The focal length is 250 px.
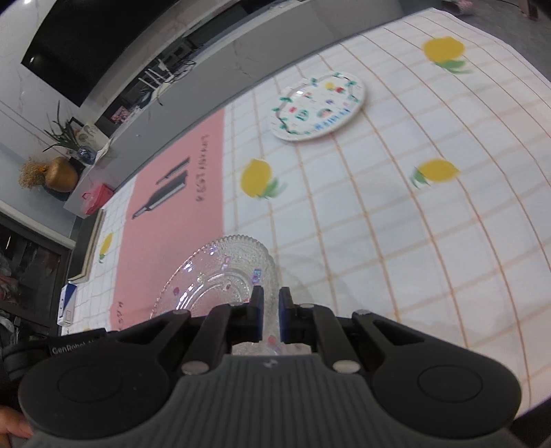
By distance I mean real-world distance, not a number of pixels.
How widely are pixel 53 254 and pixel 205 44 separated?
246.2 cm

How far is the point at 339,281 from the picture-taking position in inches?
8.56

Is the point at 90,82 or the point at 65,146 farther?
the point at 65,146

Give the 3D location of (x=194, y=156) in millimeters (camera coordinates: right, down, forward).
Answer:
(-140, -139, 446)

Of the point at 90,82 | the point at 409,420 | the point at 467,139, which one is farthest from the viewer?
the point at 90,82

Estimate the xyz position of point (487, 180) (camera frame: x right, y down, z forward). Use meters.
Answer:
(0.197, -0.047, 0.170)

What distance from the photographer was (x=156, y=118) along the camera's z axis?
4.624ft

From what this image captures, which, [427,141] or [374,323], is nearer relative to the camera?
[374,323]

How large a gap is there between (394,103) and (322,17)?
1.207m

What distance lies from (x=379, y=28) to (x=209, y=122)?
395 mm

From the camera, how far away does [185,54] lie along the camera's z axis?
4.178ft

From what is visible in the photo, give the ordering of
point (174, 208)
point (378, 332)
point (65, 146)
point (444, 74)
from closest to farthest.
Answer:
point (378, 332)
point (444, 74)
point (174, 208)
point (65, 146)

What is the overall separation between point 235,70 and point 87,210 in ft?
5.219

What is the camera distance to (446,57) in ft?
0.784

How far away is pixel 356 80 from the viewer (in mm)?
294

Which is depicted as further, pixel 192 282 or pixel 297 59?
pixel 297 59

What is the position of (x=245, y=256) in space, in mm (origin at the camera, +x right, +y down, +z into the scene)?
(-18, 17, 179)

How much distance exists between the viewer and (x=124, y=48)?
106.5 centimetres

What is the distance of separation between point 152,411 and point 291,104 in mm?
389

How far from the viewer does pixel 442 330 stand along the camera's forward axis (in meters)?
0.154

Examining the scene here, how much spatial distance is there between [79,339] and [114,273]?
0.389 meters

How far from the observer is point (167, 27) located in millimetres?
1100

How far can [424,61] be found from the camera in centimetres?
25.9
